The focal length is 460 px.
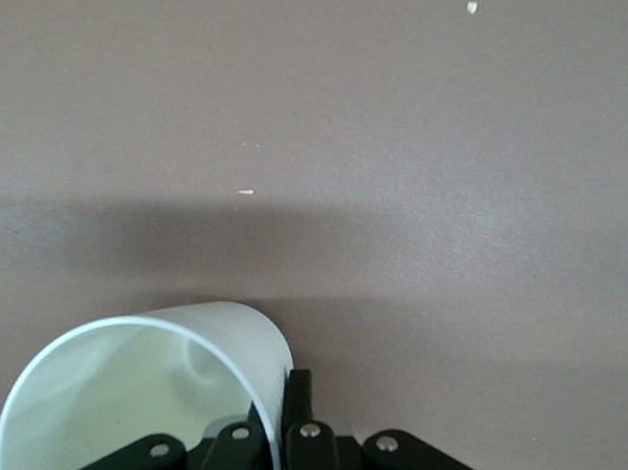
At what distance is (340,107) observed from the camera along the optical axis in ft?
0.651

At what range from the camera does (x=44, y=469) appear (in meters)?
0.143

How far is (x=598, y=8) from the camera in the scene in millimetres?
196

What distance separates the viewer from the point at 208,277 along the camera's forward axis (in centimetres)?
20.0

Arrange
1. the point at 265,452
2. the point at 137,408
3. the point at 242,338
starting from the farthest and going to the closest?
the point at 137,408 > the point at 242,338 > the point at 265,452

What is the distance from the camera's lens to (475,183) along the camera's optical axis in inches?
7.78

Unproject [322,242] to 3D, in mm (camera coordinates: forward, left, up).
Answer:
(199, -4, -3)

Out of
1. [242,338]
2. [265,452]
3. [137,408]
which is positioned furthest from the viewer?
[137,408]

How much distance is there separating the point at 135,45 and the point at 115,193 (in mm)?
65

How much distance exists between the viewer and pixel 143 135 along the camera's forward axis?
7.87 inches

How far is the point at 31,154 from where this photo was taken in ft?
0.659

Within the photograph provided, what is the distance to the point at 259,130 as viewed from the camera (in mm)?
199

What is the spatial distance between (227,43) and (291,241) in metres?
0.091

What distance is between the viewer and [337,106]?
7.81 inches

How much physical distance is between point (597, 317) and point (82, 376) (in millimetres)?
205

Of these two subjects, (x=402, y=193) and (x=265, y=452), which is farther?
(x=402, y=193)

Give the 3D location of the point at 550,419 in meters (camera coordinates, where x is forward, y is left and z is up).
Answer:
(0.198, -0.102, -0.079)

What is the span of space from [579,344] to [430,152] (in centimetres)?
10.5

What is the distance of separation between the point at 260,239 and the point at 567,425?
15.4 cm

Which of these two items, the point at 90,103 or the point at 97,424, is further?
the point at 90,103

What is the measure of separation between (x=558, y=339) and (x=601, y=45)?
0.128 metres

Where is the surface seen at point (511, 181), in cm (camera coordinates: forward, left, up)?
(19.7, -8.5, 2.3)

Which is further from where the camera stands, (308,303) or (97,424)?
(308,303)
